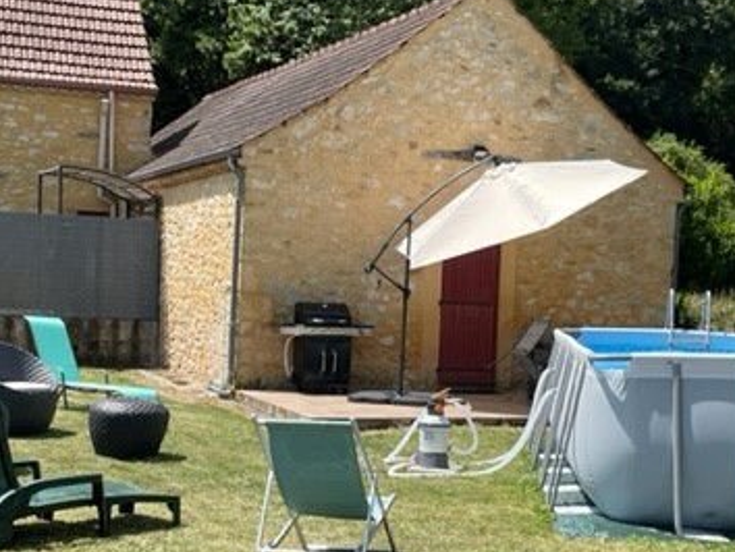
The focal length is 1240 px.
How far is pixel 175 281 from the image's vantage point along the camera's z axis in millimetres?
18218

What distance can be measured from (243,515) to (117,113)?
1543 cm

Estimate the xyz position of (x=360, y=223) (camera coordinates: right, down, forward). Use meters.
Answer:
(-0.09, -0.70, 16.45)

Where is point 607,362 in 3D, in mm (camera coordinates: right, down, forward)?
(1964, 704, 10014)

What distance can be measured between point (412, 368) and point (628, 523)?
8.39 metres

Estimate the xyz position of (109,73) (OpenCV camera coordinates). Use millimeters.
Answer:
(-4609, -3613, 22811)

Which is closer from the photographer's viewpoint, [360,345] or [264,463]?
[264,463]

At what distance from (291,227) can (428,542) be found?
8.74 meters

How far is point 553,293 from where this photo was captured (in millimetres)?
17780

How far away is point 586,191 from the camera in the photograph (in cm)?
1273

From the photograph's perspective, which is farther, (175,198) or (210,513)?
(175,198)

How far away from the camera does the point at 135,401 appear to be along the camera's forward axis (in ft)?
35.7

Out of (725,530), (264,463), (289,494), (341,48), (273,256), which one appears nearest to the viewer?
(289,494)

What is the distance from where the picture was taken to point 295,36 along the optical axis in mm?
31469

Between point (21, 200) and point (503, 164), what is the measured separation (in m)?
10.8

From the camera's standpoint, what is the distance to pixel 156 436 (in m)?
10.8

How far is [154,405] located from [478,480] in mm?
2894

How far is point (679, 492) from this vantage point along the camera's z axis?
8420 millimetres

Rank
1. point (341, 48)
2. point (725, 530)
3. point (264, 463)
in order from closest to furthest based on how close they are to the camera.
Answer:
1. point (725, 530)
2. point (264, 463)
3. point (341, 48)

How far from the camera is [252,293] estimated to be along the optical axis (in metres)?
15.9

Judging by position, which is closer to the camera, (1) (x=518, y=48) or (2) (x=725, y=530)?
(2) (x=725, y=530)

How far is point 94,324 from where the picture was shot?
18513 mm

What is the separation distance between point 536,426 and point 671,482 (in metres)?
2.73
